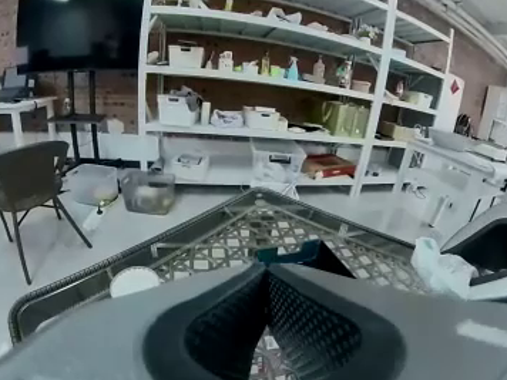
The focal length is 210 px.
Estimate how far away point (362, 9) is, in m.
1.663
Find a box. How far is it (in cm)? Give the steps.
Location: (174, 108)
Edges: (158, 111), (197, 111)
Size in pixels = 197 - 158 = 39 px
True size: about 27.6 cm
Depth = focal length * true size / size in pixels = 210 * 27.6 / 39 = 148.6 cm
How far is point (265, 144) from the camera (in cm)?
181.0
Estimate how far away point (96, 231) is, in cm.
114.6
